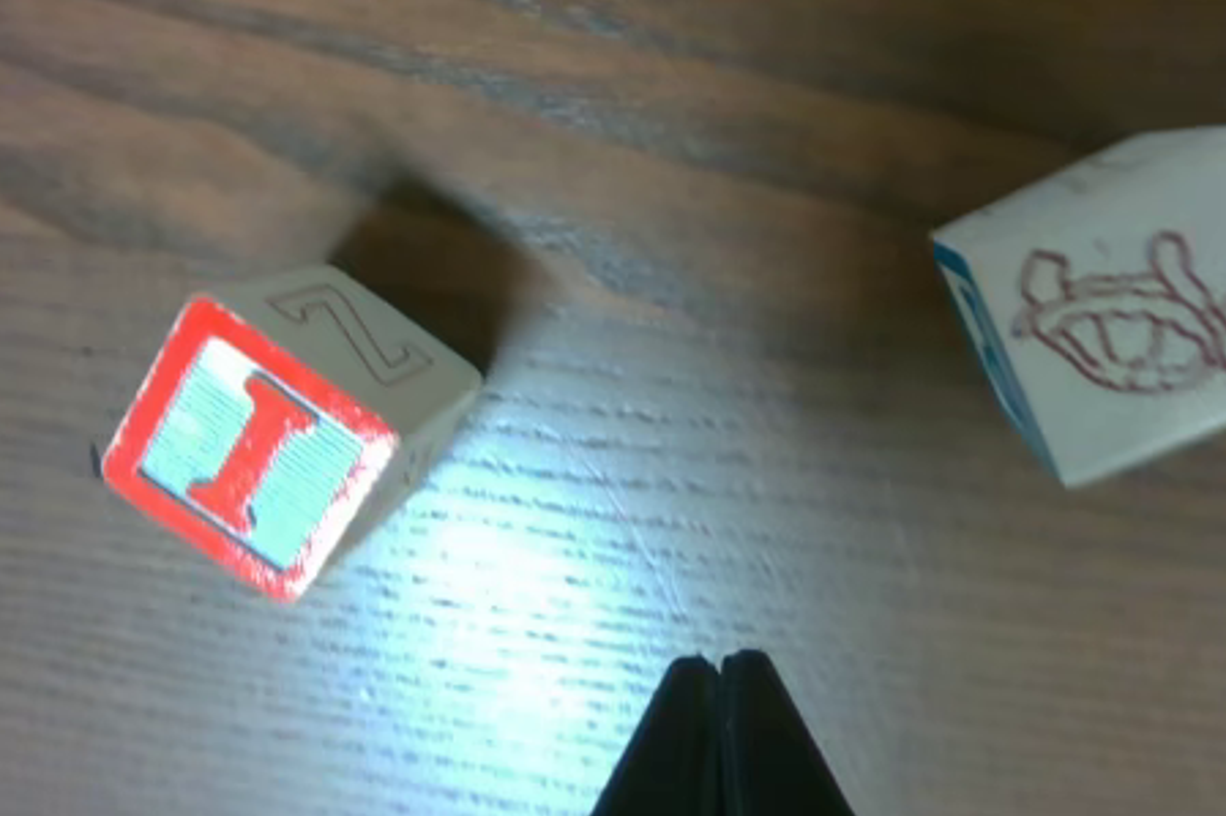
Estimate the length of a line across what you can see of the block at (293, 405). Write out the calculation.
True span ~ 3.9 cm
Edge pixels: (199, 546), (369, 295)
Span in pixels = sqrt((369 - 199)**2 + (546 - 295)**2) = 303 px
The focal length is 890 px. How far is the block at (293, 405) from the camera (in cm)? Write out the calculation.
Distance = focal length * true span / span in pixels = 890 * 3.9 / 303 = 11.5 cm
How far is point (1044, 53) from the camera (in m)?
0.115
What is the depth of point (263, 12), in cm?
12.3
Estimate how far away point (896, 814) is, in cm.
14.6
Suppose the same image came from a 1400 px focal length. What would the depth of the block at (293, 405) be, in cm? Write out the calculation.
Distance = focal length * true span / span in pixels = 1400 * 3.9 / 303 = 18.0 cm
